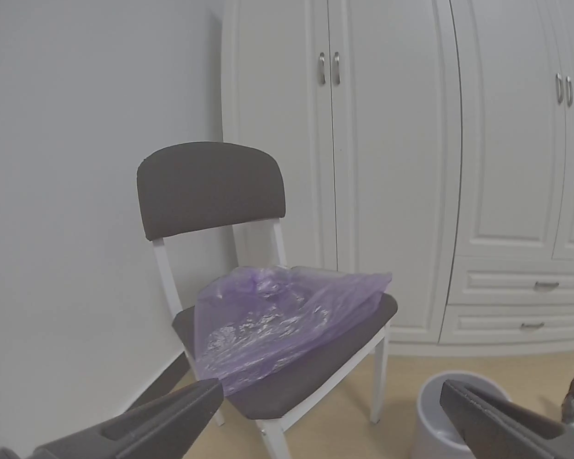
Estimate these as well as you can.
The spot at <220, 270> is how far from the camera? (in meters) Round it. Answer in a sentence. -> The spot at <220, 270> sits about 1.15 m away.
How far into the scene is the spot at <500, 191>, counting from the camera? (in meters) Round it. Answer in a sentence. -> The depth is 0.57 m.
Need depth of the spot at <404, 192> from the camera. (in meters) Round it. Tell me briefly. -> 0.68 m or so.
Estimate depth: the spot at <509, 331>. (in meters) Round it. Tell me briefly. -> 0.61 m, roughly.
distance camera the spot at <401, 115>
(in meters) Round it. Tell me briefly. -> Close to 0.64 m.
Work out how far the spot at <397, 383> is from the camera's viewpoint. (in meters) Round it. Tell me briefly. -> About 0.67 m.
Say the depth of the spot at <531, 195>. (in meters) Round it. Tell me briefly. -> 0.52 m.
